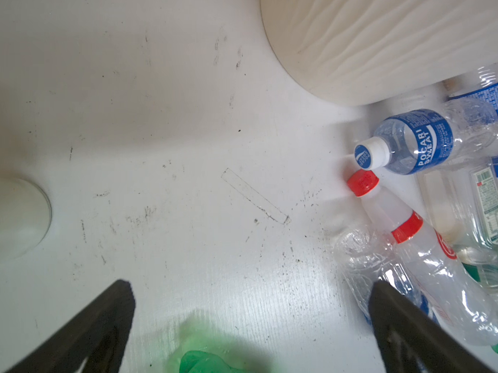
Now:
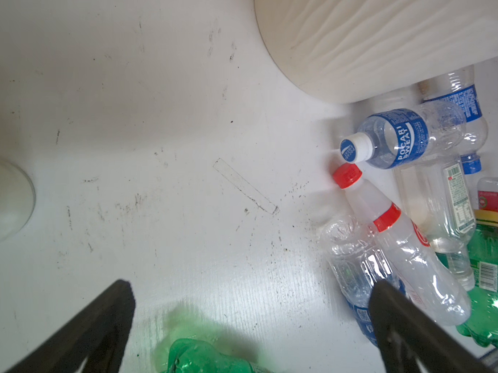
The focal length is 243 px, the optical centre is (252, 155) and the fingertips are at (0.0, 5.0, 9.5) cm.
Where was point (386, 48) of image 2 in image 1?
[397, 49]
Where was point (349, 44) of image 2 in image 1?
[358, 46]
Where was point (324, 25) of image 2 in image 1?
[330, 28]
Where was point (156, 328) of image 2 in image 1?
[168, 339]
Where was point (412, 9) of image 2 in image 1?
[423, 8]
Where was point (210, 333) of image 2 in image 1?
[222, 345]
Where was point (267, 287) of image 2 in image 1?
[279, 299]
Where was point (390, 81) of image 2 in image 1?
[406, 82]
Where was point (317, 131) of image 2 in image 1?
[329, 136]
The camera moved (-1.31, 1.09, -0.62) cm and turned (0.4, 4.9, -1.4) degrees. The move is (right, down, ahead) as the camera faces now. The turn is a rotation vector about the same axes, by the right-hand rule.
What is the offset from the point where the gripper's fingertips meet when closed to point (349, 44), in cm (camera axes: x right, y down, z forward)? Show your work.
In image 1: (358, 46)
Lens distortion: small
Without the rotation = (358, 46) rotated by (-0.4, -4.9, 1.4) degrees = (336, 54)
Shift in x = 336 - 349 = -13 px
Pixels from centre = 336 - 252 = 84 px
Depth = (focal length * move right - pixels from centre * move ahead) / shift = (243 * (-1.31) - 84 * (-0.62)) / (-13) = (-318.33 - (-52.08)) / (-13) = -266.25 / (-13) = 20.5 cm
Right of the camera ≈ 8.3 cm
Down from the camera ≈ -8.8 cm
From the fingertips = (right, down, depth) - fingertips = (8.3, -8.8, 20.5) - (0.0, 5.0, 9.5) = (8.3, -13.8, 11.0) cm
If I closed now, would that point be between the fingertips? no
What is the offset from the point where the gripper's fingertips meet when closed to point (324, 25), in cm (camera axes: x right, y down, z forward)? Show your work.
In image 1: (330, 28)
Lens distortion: small
Without the rotation = (330, 28) rotated by (-0.4, -4.9, 1.4) degrees = (310, 35)
Shift in x = 310 - 324 = -14 px
Pixels from centre = 310 - 252 = 58 px
Depth = (focal length * move right - pixels from centre * move ahead) / shift = (243 * (-1.31) - 58 * (-0.62)) / (-14) = (-318.33 - (-35.96)) / (-14) = -282.37 / (-14) = 20.2 cm
Right of the camera ≈ 6.0 cm
Down from the camera ≈ -10.2 cm
From the fingertips = (right, down, depth) - fingertips = (6.0, -10.2, 20.2) - (0.0, 5.0, 9.5) = (6.0, -15.2, 10.7) cm
If I closed now, would that point be between the fingertips? no
